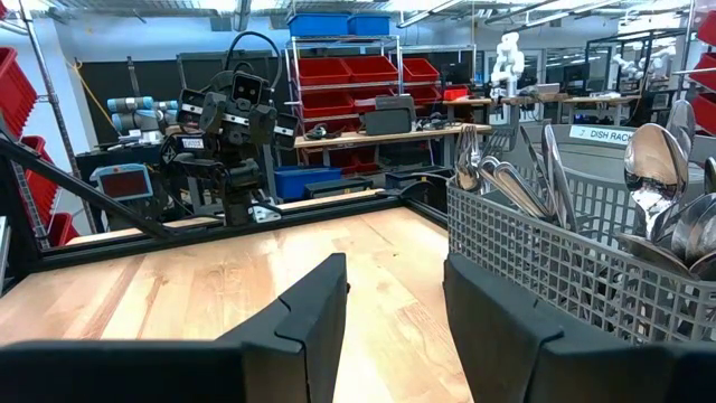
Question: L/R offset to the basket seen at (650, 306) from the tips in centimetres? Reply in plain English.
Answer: Seen from the wrist camera, the basket seen at (650, 306) is offset from the fingertips by 18.3 cm right.

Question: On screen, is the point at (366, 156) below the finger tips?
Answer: No.

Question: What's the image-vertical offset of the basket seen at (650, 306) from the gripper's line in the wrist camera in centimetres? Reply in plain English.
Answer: The gripper's vertical error to the basket seen at (650, 306), expressed in its own frame, is 9.3 cm down.

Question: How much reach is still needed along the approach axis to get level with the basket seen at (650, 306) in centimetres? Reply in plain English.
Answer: Measured along the approach axis, the fingertips are short of the basket seen at (650, 306) by 10.6 cm.

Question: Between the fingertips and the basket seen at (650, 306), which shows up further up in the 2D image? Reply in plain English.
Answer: In the 2D image, the fingertips appear further up.

